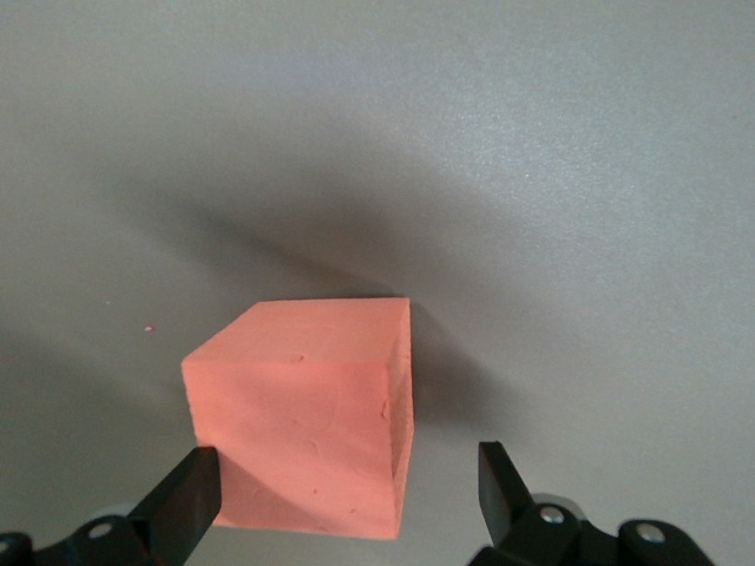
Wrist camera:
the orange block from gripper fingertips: 0.045 m
